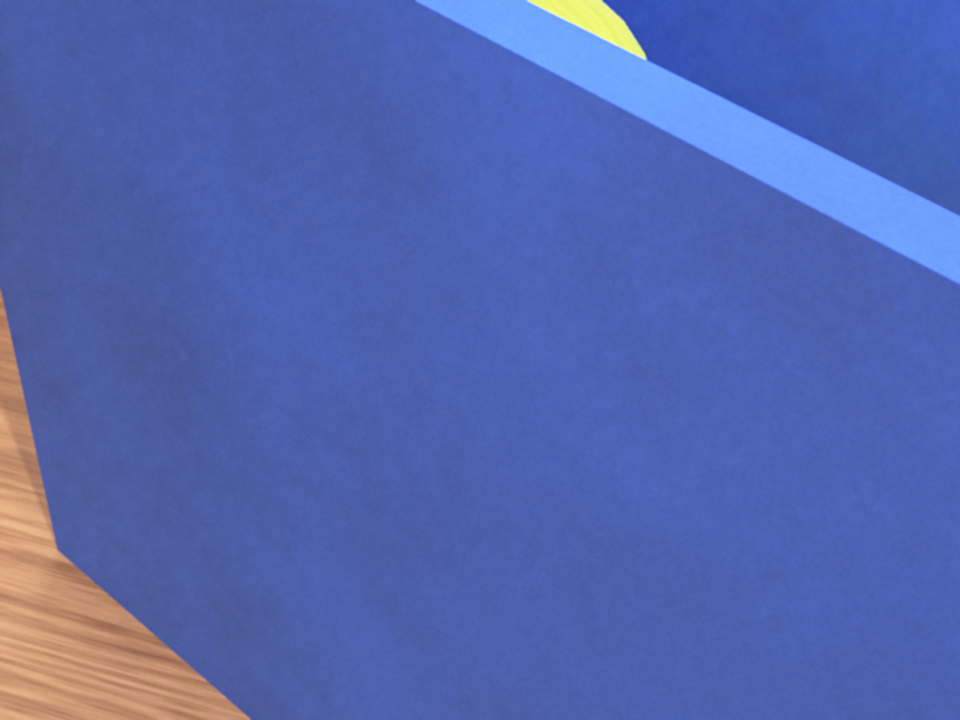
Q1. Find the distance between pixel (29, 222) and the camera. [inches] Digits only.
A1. 11.0

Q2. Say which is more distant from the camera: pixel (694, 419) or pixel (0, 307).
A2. pixel (0, 307)

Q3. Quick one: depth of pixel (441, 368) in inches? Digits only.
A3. 8.2

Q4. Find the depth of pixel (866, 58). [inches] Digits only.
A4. 13.7

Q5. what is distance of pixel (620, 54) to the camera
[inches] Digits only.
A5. 6.5

